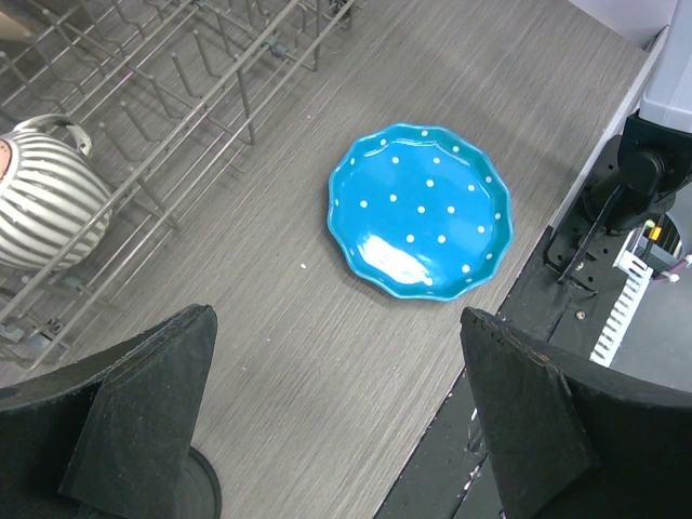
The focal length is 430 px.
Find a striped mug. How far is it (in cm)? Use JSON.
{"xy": [51, 191], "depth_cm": 28.7}
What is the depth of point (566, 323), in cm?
44.4
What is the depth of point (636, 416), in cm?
6.1
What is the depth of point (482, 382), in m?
0.13
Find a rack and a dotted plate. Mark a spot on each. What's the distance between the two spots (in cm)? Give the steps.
Rack: at (174, 83), depth ≈ 46.2 cm
Dotted plate: at (418, 221), depth ≈ 44.6 cm
Offset in the image plane ≈ 30.5 cm
Depth offset = 46.2 - 44.6 = 1.6 cm
Distance = √(offset in the image plane² + depth offset²) = √(30.5² + 1.6²) = 30.5 cm
